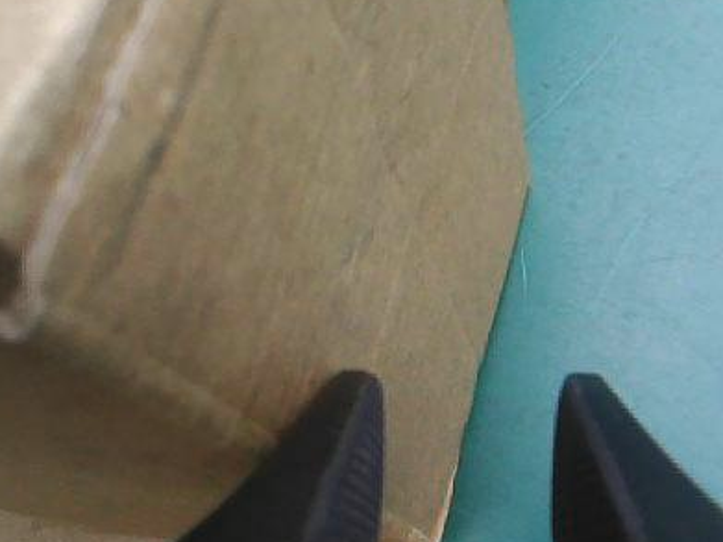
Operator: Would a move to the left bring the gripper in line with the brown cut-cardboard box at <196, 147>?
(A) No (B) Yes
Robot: (B)
